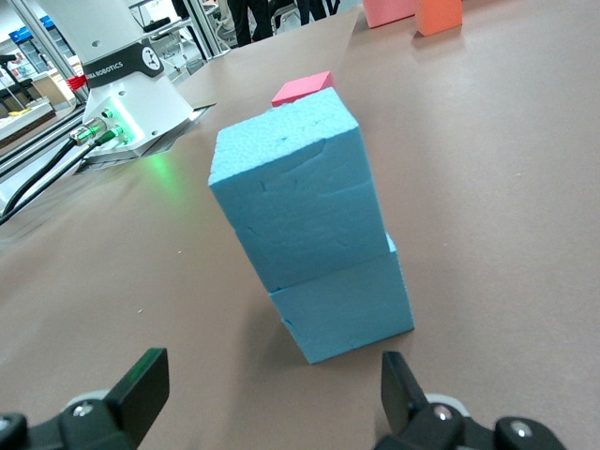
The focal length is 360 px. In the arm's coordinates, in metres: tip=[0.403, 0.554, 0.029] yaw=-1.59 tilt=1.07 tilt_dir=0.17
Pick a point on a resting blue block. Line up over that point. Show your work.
Resting blue block: pixel (336, 313)
Going straight down, the gripper lands at: (307, 401)
Offset right in the picture ≈ 0.027 m
Offset up in the picture ≈ 0.025 m
Picture right, in the arm's axes = (cos(yaw), sin(yaw)) = (cos(-1.59), sin(-1.59)) = (-0.019, -1.000)
Picture up, in the arm's axes = (-sin(yaw), cos(yaw)) = (1.000, -0.019)
Move = offset right * picture right + offset up * picture up = 0.027 * (-0.019, -1.000) + 0.025 * (1.000, -0.019) = (0.024, -0.027) m
Target = tip + move = (0.403, 0.554) + (0.024, -0.027) = (0.427, 0.527) m
Distance to move = sqrt(0.024^2 + (-0.027)^2) = 0.036 m
Lined up already (within 0.02 m)? 0.036 >= 0.02, so no
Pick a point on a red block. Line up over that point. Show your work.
Red block: pixel (294, 89)
Going straight down, the gripper lands at: (307, 401)
Offset right in the picture ≈ 0.013 m, ignoring height (the point only appears left of the landing spot because of the viewpoint)
Offset up in the picture ≈ 0.332 m
Picture right, in the arm's axes = (cos(yaw), sin(yaw)) = (cos(-1.59), sin(-1.59)) = (-0.019, -1.000)
Picture up, in the arm's axes = (-sin(yaw), cos(yaw)) = (1.000, -0.019)
Move = offset right * picture right + offset up * picture up = 0.013 * (-0.019, -1.000) + 0.332 * (1.000, -0.019) = (0.332, -0.019) m
Target = tip + move = (0.403, 0.554) + (0.332, -0.019) = (0.735, 0.535) m
Distance to move = sqrt(0.332^2 + (-0.019)^2) = 0.333 m
Lined up already (within 0.02 m)? 0.333 >= 0.02, so no
